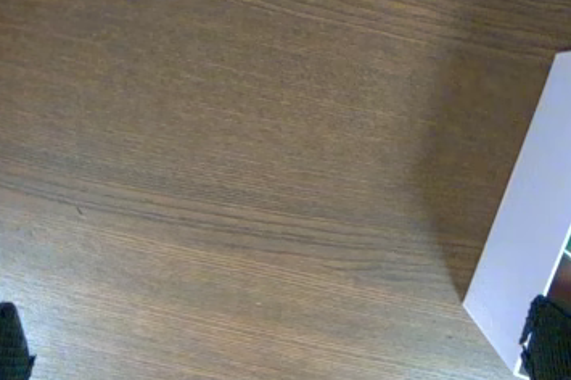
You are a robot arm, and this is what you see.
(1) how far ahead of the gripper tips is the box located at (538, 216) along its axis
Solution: 190 mm along the approach axis.
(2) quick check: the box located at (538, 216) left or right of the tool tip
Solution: Right for the box located at (538, 216).
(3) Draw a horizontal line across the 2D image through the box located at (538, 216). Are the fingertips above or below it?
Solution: The fingertips appear below the box located at (538, 216) in the 2D image.
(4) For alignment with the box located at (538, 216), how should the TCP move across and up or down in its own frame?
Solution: Go 152 mm to the right and 103 mm down.
